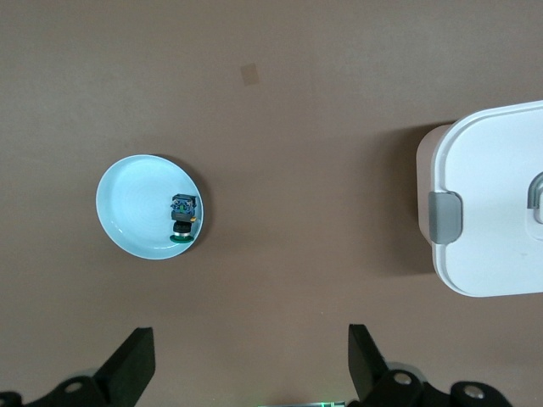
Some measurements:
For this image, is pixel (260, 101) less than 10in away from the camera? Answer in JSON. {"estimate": false}
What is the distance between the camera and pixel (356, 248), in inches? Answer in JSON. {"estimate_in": 22.4}
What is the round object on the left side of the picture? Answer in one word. Plate
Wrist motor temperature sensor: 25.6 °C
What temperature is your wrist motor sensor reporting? The wrist motor sensor is reporting 25.6 °C.
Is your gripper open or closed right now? The gripper is open.
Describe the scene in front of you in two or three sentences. A light blue plate with a small dark toy-like figure on it rests on a plain brownish surface. To the right is a white lidded container with grey latches, partly cut off by the edge of the view. Two black gripper fingers reach in from the bottom.
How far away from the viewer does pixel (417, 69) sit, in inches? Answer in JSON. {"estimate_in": 19.1}
